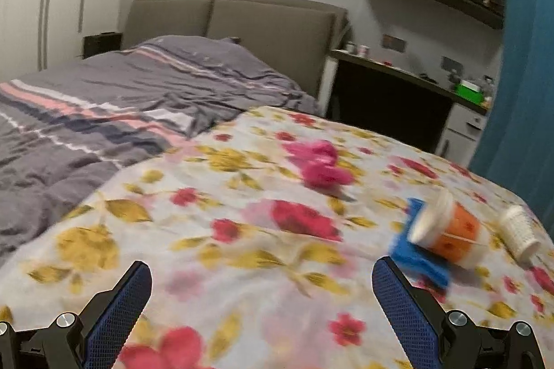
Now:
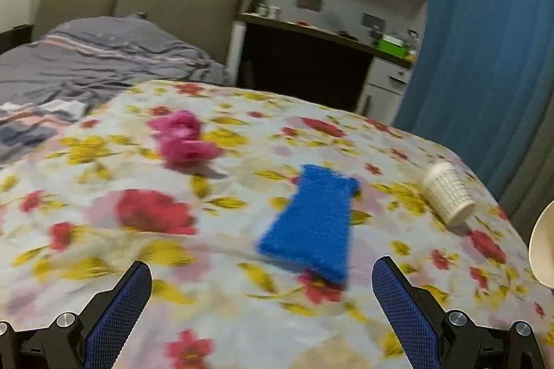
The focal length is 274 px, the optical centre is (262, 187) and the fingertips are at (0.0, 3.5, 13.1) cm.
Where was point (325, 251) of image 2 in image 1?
[435, 265]
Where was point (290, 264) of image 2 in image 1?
[410, 273]
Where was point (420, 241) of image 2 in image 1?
[496, 268]
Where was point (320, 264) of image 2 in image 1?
[434, 273]
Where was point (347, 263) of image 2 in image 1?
[448, 276]
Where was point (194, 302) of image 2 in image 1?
[347, 293]
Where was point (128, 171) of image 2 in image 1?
[272, 184]
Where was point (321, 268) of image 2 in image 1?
[434, 276]
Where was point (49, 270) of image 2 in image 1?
[215, 258]
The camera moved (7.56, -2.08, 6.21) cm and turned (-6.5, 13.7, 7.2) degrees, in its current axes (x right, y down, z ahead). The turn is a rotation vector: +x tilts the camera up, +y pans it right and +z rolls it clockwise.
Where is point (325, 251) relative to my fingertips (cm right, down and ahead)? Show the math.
Same point in image 1: (435, 265)
Lens distortion: too large to triangulate
Depth by eye ≈ 21.9 cm
Right of the camera ≈ 5.3 cm
Down from the camera ≈ 5.3 cm
From the fingertips = (right, down, depth) − fingertips = (5.3, 5.3, 21.9) − (0.0, 3.5, 13.1) = (5.3, 1.8, 8.8) cm
Between the fingers? no
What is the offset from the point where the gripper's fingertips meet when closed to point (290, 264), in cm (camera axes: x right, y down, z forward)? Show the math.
Same point in image 1: (410, 273)
Lens distortion: too large to triangulate
Depth by eye ≈ 21.7 cm
Right of the camera ≈ 2.3 cm
Down from the camera ≈ 6.3 cm
From the fingertips = (right, down, depth) − fingertips = (2.3, 6.3, 21.7) − (0.0, 3.5, 13.1) = (2.3, 2.8, 8.6) cm
Between the fingers? no
